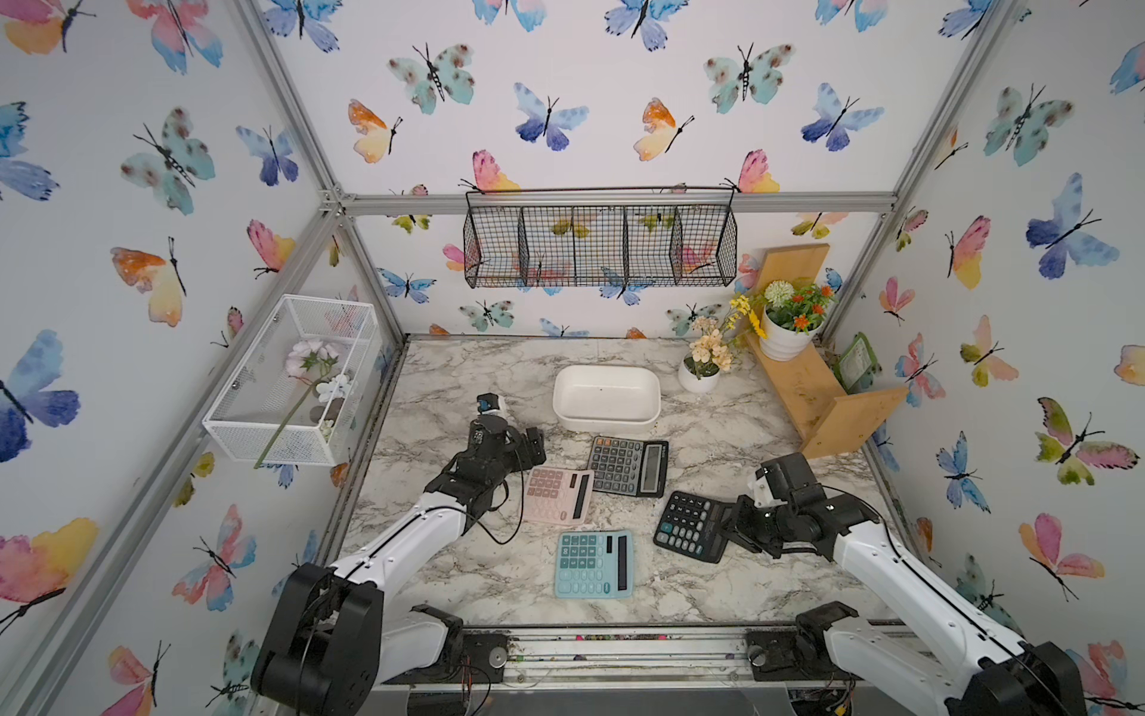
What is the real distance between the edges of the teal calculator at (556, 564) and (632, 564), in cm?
14.3
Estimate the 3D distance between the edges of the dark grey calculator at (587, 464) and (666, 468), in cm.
17.0
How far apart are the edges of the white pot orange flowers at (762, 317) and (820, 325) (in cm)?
12.2
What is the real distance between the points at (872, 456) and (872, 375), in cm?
19.3
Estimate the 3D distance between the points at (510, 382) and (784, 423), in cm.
67.3
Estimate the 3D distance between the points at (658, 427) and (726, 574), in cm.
34.5
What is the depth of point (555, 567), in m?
0.844
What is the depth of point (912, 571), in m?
0.498
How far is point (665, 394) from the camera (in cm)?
111.9
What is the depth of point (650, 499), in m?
0.934
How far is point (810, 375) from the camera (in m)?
1.057
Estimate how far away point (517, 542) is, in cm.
88.3
